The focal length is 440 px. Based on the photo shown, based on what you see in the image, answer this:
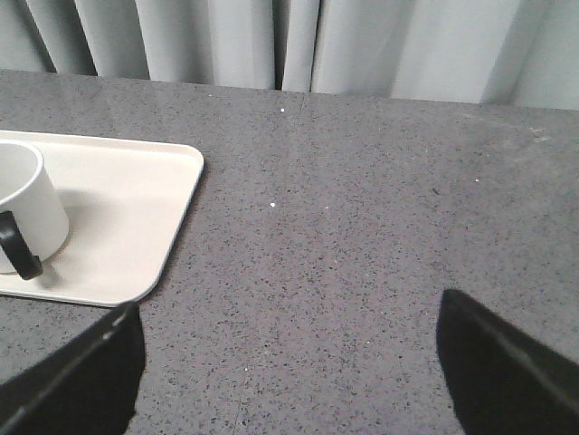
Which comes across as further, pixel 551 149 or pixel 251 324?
pixel 551 149

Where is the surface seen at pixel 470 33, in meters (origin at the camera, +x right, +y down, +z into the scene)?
(0.232, -0.218, 0.567)

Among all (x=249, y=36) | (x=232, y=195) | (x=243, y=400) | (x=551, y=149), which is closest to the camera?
(x=243, y=400)

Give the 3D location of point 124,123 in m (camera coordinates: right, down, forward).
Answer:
(-0.211, -0.108, 0.583)

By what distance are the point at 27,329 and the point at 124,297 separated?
0.079 meters

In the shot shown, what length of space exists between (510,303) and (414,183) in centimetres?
16.4

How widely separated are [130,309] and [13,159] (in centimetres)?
38.7

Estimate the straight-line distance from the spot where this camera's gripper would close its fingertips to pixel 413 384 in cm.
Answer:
26.3

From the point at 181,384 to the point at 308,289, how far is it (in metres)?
0.131

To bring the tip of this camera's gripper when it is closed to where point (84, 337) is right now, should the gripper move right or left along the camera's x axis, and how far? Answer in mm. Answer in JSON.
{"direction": "left", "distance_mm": 45}

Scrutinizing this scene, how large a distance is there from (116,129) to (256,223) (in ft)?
0.814

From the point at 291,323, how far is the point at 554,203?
31.6cm

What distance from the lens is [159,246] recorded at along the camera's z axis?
17.03 inches

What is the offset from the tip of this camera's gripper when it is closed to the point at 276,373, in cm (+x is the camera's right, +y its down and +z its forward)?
(-1.1, 9.6, 22.9)

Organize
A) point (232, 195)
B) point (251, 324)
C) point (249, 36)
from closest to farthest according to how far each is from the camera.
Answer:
point (251, 324), point (232, 195), point (249, 36)

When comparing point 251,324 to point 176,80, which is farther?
point 176,80

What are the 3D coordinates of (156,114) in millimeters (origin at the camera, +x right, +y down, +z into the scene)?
(-173, -123, 597)

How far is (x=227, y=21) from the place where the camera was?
59.5 centimetres

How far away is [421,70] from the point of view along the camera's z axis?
630 mm

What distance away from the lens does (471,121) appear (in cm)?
58.8

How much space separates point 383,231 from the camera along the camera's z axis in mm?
450

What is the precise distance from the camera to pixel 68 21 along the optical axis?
64.2cm

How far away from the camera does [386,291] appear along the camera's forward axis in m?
0.399

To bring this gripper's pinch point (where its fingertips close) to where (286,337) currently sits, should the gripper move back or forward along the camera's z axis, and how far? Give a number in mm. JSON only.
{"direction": "forward", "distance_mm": 250}

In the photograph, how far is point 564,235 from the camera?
0.447 m

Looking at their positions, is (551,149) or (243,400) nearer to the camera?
(243,400)

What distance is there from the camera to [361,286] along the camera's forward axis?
403 mm
